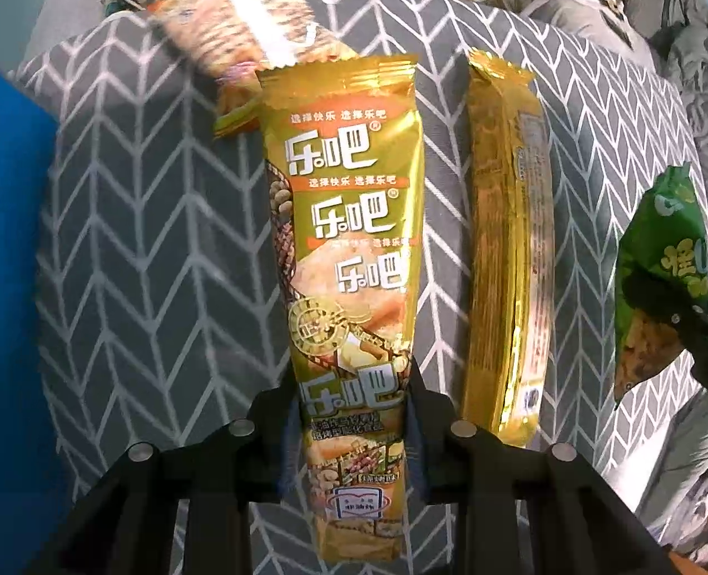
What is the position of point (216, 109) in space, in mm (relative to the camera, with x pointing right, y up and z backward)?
(-73, 94, -152)

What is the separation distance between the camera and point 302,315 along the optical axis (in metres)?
0.09

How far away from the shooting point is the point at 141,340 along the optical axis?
149 mm

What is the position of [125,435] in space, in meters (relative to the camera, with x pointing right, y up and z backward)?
(-0.128, -0.085, -0.147)

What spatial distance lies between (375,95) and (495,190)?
11.6 centimetres

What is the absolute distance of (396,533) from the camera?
10.7 cm

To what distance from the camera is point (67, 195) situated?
13.7cm

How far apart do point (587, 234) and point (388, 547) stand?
0.23 meters

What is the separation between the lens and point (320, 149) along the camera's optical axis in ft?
0.24

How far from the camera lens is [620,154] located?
0.682 ft

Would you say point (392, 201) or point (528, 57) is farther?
point (528, 57)

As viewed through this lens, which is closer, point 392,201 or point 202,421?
point 392,201

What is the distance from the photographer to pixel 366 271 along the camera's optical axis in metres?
0.08

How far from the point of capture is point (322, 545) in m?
0.11

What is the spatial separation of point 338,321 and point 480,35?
0.746 feet

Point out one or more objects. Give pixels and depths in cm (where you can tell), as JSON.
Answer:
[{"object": "grey chevron cloth", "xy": [140, 257], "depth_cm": 14.8}, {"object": "orange-brown snack bag", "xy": [239, 40]}, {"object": "long gold snack pack", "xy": [345, 246], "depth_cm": 8.0}]

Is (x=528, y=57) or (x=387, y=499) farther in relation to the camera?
(x=528, y=57)

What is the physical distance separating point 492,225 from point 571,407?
150 mm
